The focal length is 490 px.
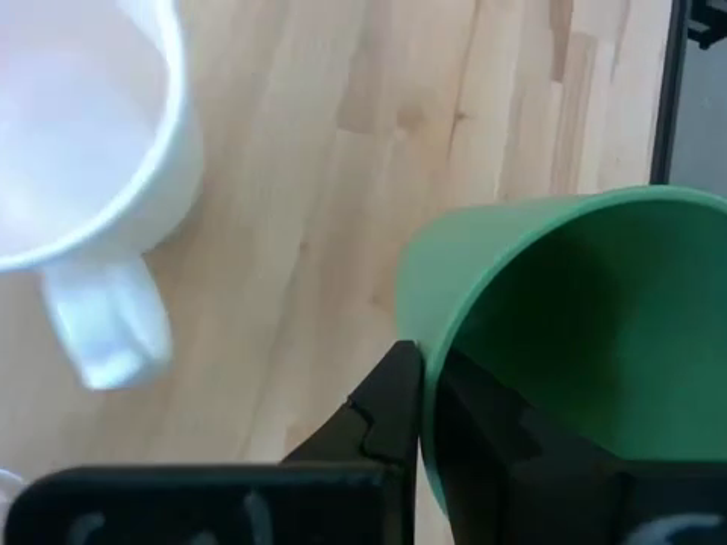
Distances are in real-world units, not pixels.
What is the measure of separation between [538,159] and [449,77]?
0.105m

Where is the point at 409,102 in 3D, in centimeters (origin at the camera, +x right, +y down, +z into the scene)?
(3.8, -14.1, 40.6)

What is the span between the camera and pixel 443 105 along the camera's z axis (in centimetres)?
41.0

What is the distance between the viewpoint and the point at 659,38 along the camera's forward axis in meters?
0.450

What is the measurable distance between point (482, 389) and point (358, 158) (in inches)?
13.28

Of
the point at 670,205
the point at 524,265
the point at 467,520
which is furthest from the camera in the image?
the point at 524,265

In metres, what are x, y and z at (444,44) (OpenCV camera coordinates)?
(0.068, -0.191, 0.410)

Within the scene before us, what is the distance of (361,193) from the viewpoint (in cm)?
39.7

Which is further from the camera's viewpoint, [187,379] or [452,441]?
[187,379]

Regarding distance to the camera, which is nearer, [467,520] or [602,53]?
[467,520]

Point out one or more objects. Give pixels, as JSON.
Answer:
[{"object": "glossy white mug", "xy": [26, 138]}]

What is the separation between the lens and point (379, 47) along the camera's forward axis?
39.9 centimetres

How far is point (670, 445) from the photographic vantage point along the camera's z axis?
0.423 ft

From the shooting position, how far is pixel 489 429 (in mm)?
66

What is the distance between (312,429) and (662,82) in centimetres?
43.3

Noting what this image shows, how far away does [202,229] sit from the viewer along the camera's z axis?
36.8 centimetres

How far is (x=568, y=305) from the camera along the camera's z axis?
6.78 inches
